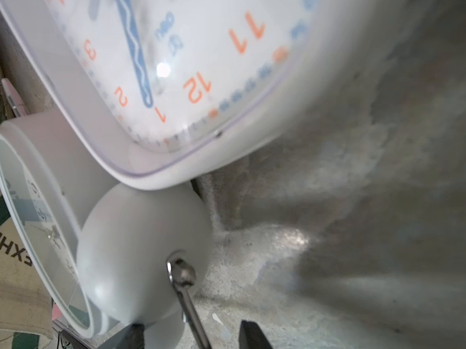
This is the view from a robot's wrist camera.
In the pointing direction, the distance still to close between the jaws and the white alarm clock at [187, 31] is 10 mm.
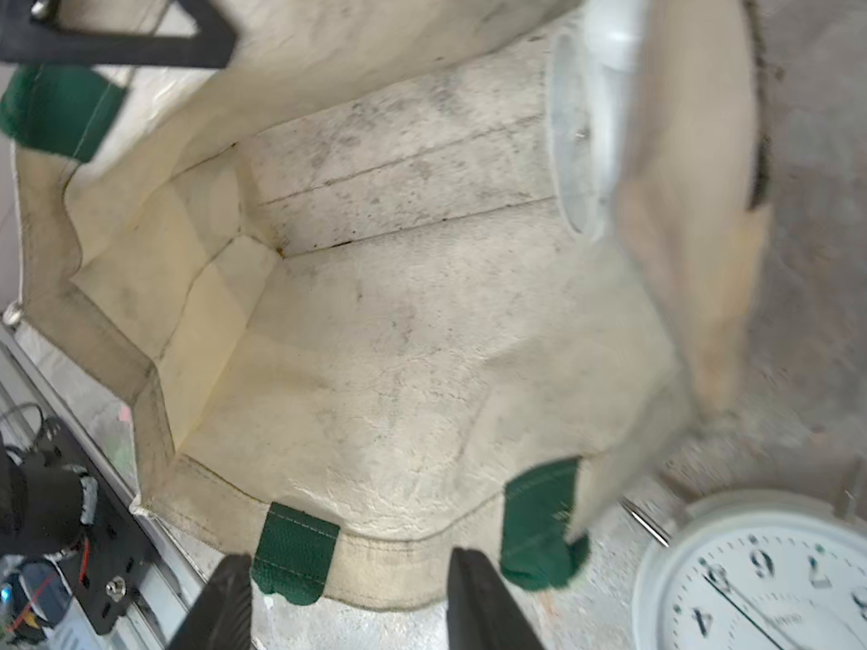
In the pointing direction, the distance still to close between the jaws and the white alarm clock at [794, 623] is 69 mm.
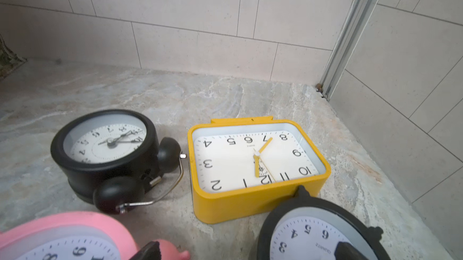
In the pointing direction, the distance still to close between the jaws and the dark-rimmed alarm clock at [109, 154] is 78 mm.
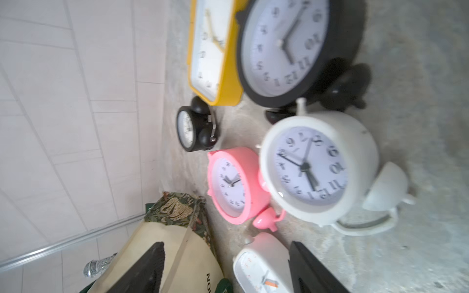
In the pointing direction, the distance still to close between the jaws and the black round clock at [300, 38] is 95 mm.
